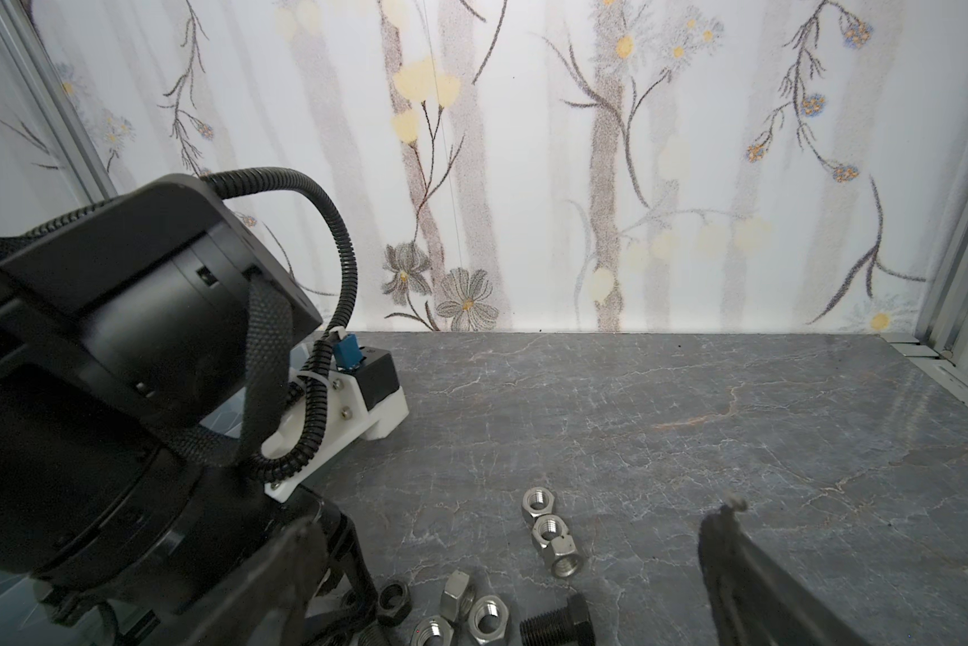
After trading the spots of the black nut at (392, 604) and the black bolt at (565, 625), which way would the black bolt at (565, 625) have moved in the picture, right or left?
left
Seen from behind a backlit sign showing this photo, does the black bolt at (565, 625) appear to the left or right of the black nut at (392, 604)?
left
